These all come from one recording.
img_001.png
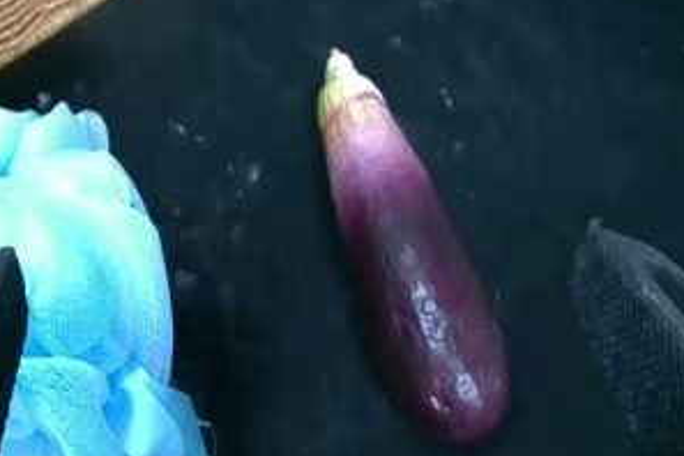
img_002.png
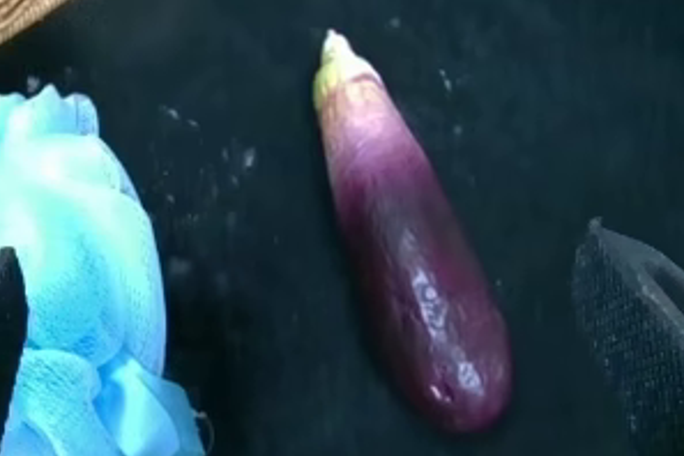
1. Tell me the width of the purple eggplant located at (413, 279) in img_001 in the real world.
3.8 centimeters, roughly.
